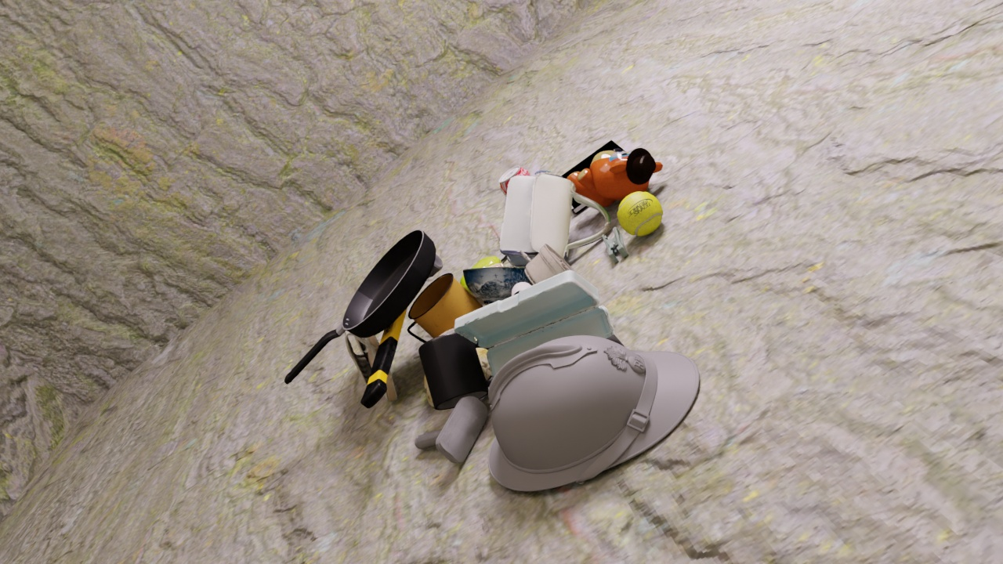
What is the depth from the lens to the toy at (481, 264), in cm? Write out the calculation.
Opposite edges: (462, 285), (496, 256)
Actual size across the view ≈ 8.2 cm
Size in pixels = √((496 - 462)² + (285 - 256)²) = 45 px
Focal length ≈ 720 px
Distance from the camera = focal length × actual size / size in pixels = 720 × 8.2 / 45 = 131.2 cm
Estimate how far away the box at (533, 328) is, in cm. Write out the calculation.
Opposite edges: (455, 332), (595, 287)
Actual size across the view ≈ 18.8 cm
Size in pixels = √((595 - 455)² + (332 - 287)²) = 147 px
Distance from the camera = focal length × actual size / size in pixels = 720 × 18.8 / 147 = 92.1 cm
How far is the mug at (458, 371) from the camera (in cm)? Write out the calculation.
Opposite edges: (431, 339), (454, 407)
Actual size across the view ≈ 10.1 cm
Size in pixels = √((454 - 431)² + (407 - 339)²) = 72 px
Distance from the camera = focal length × actual size / size in pixels = 720 × 10.1 / 72 = 101.0 cm
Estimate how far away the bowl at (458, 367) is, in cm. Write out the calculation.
Opposite edges: (431, 339), (454, 407)
Actual size across the view ≈ 10.9 cm
Size in pixels = √((454 - 431)² + (407 - 339)²) = 72 px
Distance from the camera = focal length × actual size / size in pixels = 720 × 10.9 / 72 = 109.0 cm
